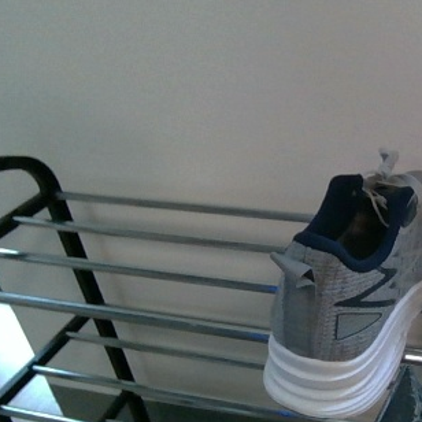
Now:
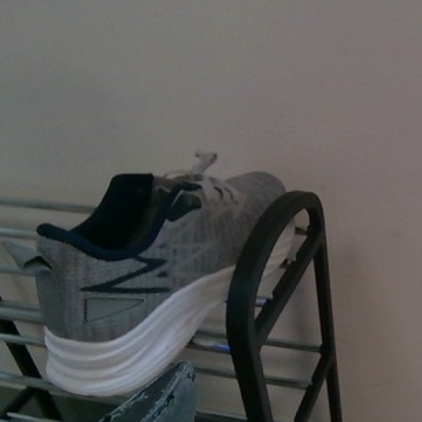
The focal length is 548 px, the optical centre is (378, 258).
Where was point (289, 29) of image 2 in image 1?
[282, 33]
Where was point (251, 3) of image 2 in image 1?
[242, 6]
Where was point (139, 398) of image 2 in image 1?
on the gripper
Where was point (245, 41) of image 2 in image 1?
[236, 46]
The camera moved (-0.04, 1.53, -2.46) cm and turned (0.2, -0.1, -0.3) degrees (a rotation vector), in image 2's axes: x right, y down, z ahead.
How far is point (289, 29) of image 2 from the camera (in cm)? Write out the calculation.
In image 1: (282, 33)
Lens distortion: small
Corrected for the turn = (282, 33) rotated by (-0.2, 0.1, 0.3) degrees = (284, 35)
Shift in y = 35 - 29 = 6 px, too small to triangulate
Depth by eye: about 50.7 cm
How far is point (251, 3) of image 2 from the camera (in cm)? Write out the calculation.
In image 1: (242, 6)
Lens distortion: small
Corrected for the turn = (242, 6) rotated by (-0.2, 0.1, 0.3) degrees = (245, 8)
Shift in x = 245 - 251 = -6 px, too small to triangulate
Depth by eye: about 50.1 cm
